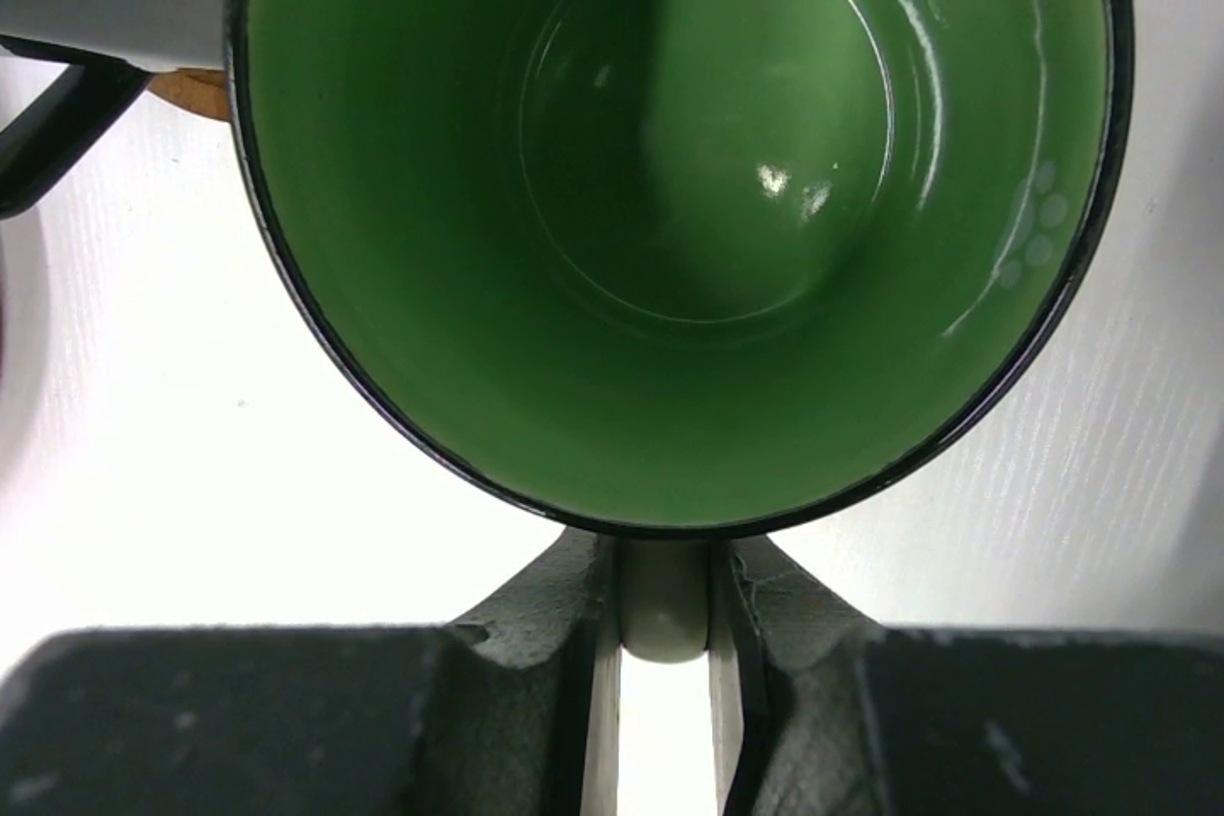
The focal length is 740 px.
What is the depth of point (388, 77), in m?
0.114
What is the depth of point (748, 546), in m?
0.104
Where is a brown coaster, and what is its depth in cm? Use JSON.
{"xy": [189, 89], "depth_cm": 20.5}
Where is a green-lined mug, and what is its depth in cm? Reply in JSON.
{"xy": [680, 233], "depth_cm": 18.7}
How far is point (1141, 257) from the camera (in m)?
0.206
